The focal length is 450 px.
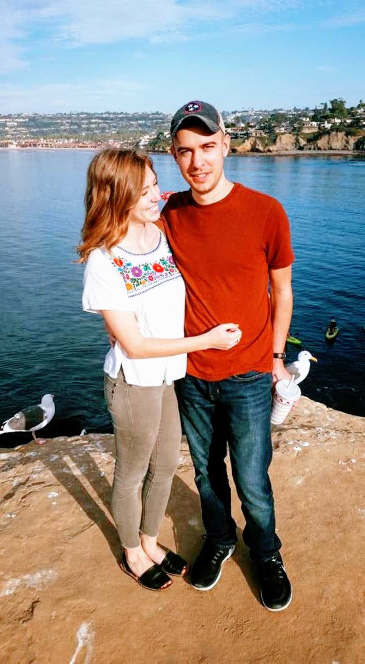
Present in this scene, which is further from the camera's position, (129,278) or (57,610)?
(57,610)

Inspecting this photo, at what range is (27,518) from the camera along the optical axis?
12.9ft

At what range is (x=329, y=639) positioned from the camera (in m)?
2.84

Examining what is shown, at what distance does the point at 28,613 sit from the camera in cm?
306

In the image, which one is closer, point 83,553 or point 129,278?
point 129,278

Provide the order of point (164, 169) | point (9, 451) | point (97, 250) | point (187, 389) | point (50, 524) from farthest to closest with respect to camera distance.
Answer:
1. point (164, 169)
2. point (9, 451)
3. point (50, 524)
4. point (187, 389)
5. point (97, 250)

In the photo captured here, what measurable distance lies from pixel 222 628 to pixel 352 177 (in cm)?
6477

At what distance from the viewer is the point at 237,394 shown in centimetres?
283

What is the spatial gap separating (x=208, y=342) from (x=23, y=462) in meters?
3.36

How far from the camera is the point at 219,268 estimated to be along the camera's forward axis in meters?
2.69

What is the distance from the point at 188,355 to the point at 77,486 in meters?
2.31

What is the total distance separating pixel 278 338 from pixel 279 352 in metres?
0.10

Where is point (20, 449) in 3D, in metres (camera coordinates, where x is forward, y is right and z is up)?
(5.98, -2.15, -1.57)

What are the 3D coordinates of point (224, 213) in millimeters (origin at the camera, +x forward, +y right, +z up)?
(2656, 246, 702)

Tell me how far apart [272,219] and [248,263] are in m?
0.29

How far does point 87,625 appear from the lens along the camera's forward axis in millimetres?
2953

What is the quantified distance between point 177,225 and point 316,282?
754 inches

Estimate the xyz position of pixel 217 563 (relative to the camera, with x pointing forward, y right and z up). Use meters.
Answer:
(3.28, 0.25, -1.69)

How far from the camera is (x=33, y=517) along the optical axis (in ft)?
13.0

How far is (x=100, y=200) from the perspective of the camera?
2.48 metres

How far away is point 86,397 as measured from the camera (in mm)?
11602

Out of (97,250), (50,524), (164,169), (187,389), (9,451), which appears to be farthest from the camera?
(164,169)

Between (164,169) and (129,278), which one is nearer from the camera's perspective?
(129,278)
